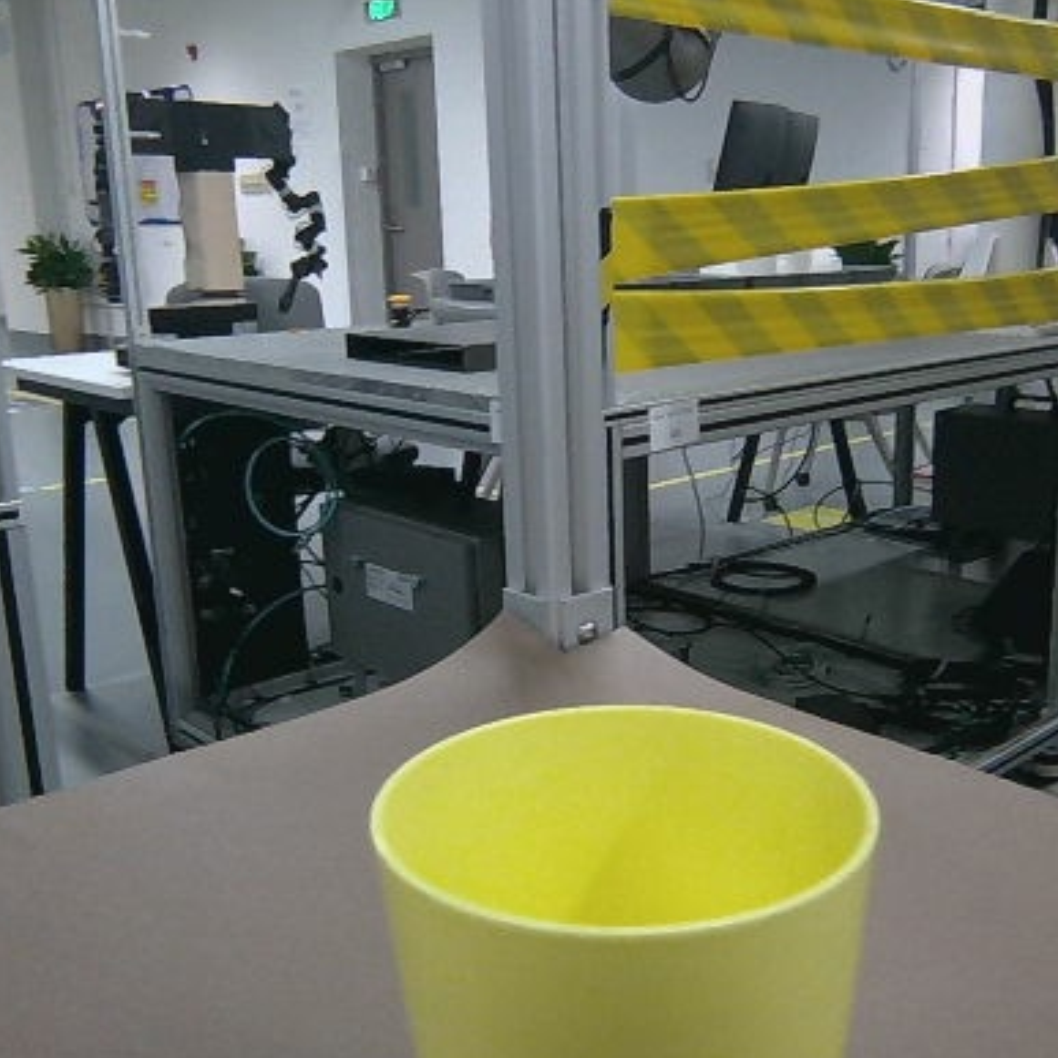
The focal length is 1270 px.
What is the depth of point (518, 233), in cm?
48.4
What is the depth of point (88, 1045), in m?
0.288
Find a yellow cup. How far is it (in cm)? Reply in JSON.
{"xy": [627, 884], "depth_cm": 23.7}
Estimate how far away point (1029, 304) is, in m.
2.019
